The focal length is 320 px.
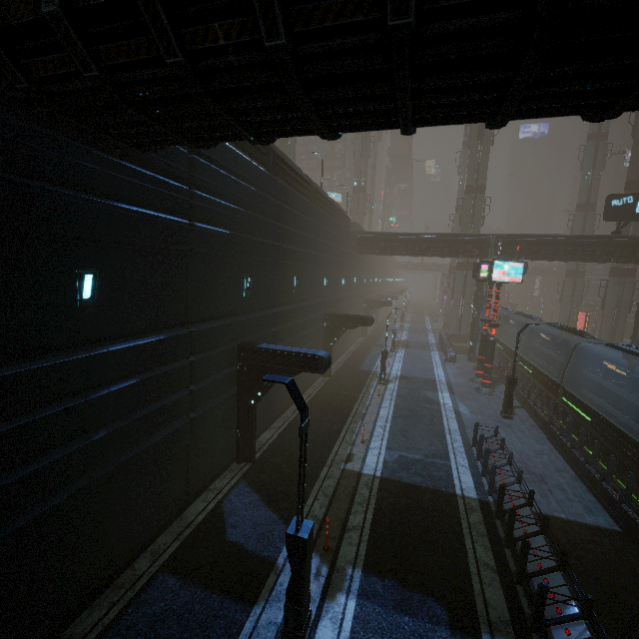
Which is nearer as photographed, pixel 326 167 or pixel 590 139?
pixel 590 139

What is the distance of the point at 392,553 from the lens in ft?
29.9

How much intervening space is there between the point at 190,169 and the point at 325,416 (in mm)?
13494

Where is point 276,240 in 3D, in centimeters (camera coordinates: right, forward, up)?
(-202, 1487, 369)

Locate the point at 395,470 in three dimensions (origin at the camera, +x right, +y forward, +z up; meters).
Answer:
(3.12, 13.05, -6.18)

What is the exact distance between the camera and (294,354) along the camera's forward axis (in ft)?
38.2

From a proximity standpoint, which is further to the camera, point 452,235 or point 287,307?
point 452,235

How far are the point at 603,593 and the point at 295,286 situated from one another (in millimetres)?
15886

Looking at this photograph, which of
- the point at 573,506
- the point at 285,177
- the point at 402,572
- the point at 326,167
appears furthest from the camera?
the point at 326,167

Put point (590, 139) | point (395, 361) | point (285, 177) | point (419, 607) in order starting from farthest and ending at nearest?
point (590, 139) → point (395, 361) → point (285, 177) → point (419, 607)

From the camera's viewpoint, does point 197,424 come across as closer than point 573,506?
Yes

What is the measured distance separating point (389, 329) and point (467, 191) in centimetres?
2091

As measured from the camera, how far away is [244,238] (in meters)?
12.1

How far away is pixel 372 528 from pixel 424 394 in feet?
43.1

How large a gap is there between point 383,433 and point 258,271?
397 inches

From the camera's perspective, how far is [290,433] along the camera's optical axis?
1559 cm

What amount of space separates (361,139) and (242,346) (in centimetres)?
4962

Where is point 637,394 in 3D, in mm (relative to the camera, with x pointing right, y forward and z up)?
(13126, 13188, -3111)

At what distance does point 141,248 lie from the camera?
26.1 feet

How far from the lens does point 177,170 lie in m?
8.56

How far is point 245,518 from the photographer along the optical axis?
1011cm

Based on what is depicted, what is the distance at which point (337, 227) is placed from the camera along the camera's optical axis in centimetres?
2527

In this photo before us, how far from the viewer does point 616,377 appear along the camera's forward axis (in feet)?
49.1
